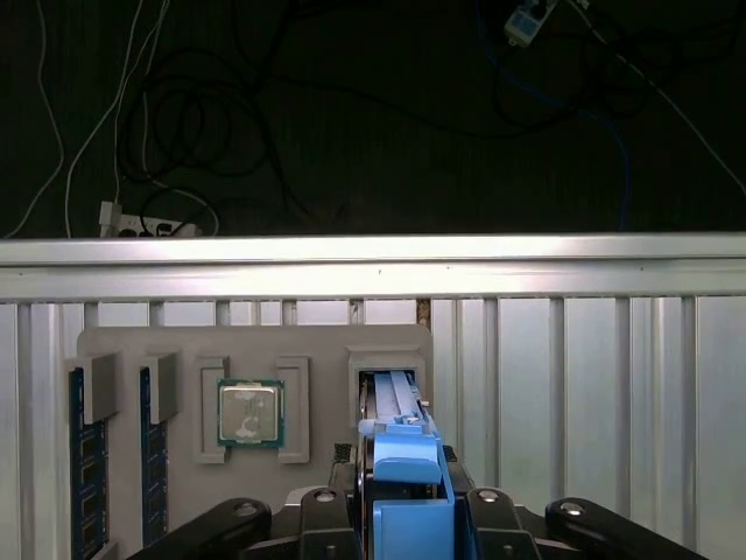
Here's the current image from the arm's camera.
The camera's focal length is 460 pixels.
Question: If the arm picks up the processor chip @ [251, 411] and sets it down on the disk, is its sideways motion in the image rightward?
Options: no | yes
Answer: yes

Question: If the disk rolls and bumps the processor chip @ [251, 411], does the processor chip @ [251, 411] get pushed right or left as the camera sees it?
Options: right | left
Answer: left

